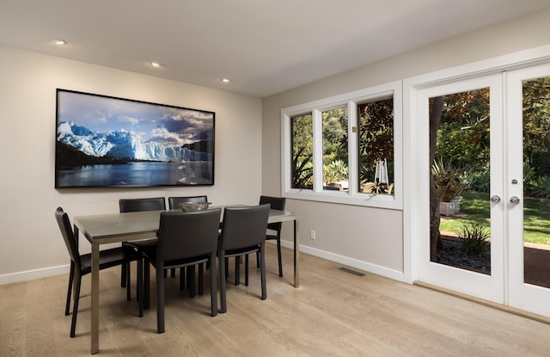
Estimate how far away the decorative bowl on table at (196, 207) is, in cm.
277.7
